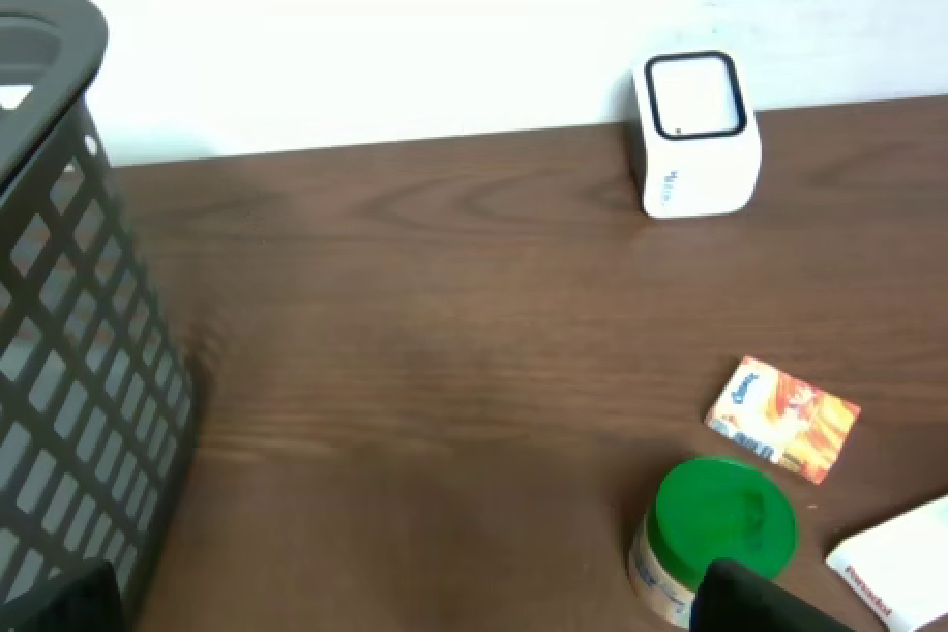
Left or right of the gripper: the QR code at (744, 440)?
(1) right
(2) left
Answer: 1
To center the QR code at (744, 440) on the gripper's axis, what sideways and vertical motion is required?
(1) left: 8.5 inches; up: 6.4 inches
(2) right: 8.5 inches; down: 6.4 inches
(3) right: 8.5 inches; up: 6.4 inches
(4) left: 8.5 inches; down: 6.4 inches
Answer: 2
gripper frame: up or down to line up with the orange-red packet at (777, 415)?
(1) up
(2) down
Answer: 2
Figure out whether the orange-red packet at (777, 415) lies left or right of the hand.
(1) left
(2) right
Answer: 2
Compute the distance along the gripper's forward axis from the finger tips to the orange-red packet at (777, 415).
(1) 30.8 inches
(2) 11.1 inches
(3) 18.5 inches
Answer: 2
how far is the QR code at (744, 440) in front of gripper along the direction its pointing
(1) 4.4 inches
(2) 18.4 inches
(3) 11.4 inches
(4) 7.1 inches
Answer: 3
